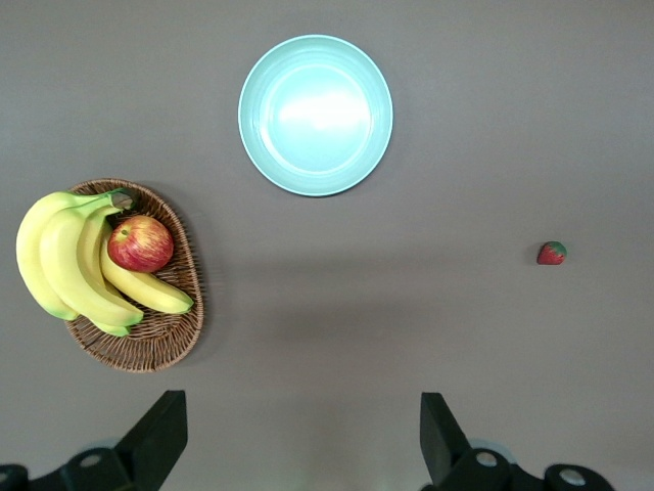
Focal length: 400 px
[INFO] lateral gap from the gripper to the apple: Left 23.4 centimetres
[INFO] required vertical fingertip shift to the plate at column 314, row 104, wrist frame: Up 22.0 centimetres
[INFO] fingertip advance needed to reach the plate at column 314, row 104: 37.3 centimetres
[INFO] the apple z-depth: 50.4 centimetres
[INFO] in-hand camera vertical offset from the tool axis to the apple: Up 3.7 centimetres
